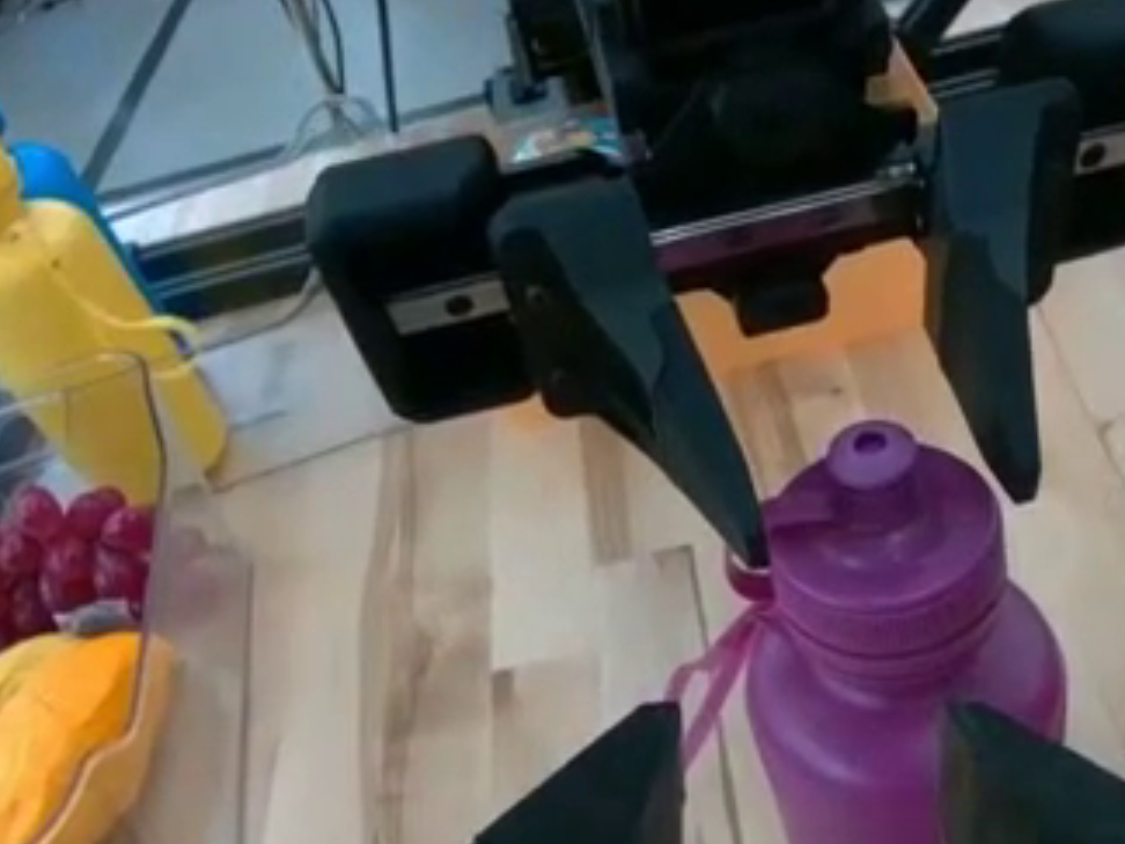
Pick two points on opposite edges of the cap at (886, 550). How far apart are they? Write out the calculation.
Real size ≈ 4.4 cm
Edge pixels: (872, 421), (899, 655)
Apparent size = √((899 − 872)² + (655 − 421)²) = 236 px
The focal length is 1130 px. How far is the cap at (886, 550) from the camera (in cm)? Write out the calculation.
Depth = focal length × real size / apparent size = 1130 × 4.4 / 236 = 21.1 cm
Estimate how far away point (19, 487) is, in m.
0.517
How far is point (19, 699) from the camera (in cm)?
41.6
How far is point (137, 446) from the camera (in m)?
0.506
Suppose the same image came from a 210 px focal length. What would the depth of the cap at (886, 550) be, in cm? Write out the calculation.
Depth = focal length × real size / apparent size = 210 × 4.4 / 236 = 3.9 cm
